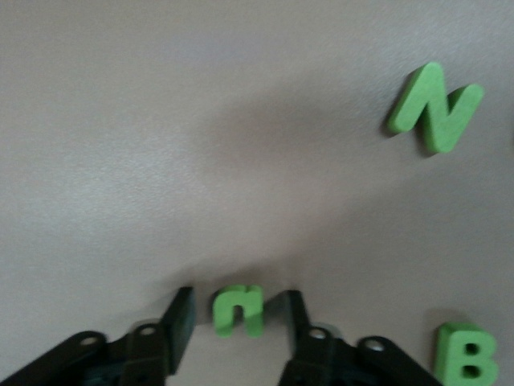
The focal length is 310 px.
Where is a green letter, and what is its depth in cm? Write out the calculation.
Location: (423, 100)
Endpoints: (405, 92), (467, 124)
Span in the image = √((467 − 405)² + (124 − 92)²) = 70 px
Actual span ≈ 3.1 cm
Depth = focal length × actual span ÷ span in the image = 310 × 3.1 ÷ 70 = 13.7 cm
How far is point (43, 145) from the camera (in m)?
0.14
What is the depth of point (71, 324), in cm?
15.4
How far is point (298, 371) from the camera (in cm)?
8.7
